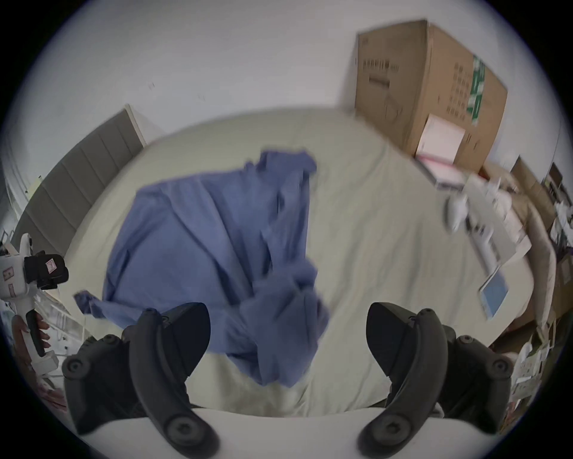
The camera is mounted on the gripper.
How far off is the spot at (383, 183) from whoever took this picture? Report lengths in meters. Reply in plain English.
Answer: The camera sees the spot at (383, 183) at a depth of 0.355 m.
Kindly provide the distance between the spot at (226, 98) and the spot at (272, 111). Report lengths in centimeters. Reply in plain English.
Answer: In the real scene, the spot at (226, 98) and the spot at (272, 111) are separated by 32.4 cm, point to point.
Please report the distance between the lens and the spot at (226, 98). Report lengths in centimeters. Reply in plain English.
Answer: The range from the camera to the spot at (226, 98) is 77.0 cm.
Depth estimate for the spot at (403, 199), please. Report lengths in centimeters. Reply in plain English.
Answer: The estimated depth of the spot at (403, 199) from the camera is 32.3 cm.
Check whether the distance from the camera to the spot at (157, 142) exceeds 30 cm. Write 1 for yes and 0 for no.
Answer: 1
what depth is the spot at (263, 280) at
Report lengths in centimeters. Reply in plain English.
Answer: From the viewpoint of this photo, the spot at (263, 280) is 22.2 cm away.
